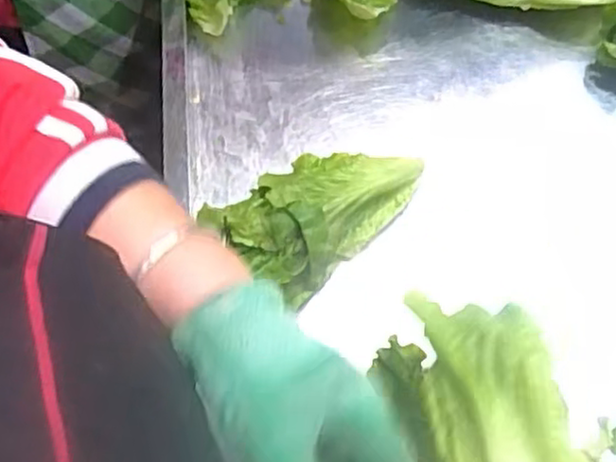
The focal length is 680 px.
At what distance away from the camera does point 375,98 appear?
54.9 cm

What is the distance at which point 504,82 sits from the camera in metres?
0.547

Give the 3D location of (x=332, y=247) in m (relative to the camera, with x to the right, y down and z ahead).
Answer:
(0.020, 0.010, 0.477)

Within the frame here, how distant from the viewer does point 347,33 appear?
1.909ft

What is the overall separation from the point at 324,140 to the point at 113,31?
0.267 metres

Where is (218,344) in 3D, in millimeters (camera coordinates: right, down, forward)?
(-36, 47, 303)

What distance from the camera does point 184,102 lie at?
1.795ft

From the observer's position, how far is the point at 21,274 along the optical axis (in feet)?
0.834

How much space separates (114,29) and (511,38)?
0.377 m

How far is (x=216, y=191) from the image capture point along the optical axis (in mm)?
535

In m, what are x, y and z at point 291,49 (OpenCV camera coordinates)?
(-0.011, -0.157, 0.583)

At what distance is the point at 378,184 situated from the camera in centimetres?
48.3

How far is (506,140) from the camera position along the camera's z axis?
21.56 inches

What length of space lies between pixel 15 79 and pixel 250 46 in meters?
0.270

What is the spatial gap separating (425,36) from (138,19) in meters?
0.283

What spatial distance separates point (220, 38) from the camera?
0.591 m
